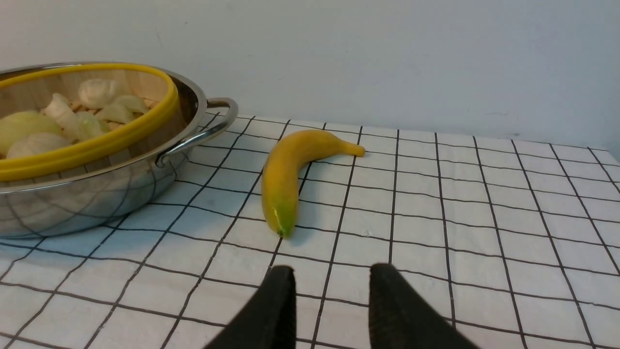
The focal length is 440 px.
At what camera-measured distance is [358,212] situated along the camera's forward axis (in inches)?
16.56

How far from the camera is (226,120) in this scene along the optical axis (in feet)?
1.319

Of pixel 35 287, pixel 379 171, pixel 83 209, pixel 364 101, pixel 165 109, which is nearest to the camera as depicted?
pixel 35 287

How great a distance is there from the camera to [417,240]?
0.390 m

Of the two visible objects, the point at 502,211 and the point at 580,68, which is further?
the point at 580,68

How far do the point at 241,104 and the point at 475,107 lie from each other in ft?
1.006

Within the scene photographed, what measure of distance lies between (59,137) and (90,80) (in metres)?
0.149

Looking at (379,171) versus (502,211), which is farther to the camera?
(379,171)

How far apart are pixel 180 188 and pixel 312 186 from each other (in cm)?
13.3

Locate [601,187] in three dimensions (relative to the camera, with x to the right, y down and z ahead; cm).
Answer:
(30.4, 0.6, 47.6)

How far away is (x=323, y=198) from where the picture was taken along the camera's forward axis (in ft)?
1.435

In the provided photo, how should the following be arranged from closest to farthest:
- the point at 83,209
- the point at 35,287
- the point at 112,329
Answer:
the point at 112,329
the point at 35,287
the point at 83,209

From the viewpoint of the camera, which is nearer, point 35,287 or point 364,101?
point 35,287

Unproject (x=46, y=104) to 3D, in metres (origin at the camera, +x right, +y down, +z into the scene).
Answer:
(-0.313, -0.089, 0.506)

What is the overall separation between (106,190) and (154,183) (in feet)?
0.155

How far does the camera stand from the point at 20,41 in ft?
1.975

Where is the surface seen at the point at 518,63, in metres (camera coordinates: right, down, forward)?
(0.232, -0.139, 0.517)

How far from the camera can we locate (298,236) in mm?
388

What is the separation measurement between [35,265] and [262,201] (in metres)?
0.186

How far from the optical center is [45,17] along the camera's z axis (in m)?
0.580

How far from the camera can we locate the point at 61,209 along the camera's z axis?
0.344 metres

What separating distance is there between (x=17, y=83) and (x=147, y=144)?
0.714ft

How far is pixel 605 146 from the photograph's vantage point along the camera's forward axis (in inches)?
21.90
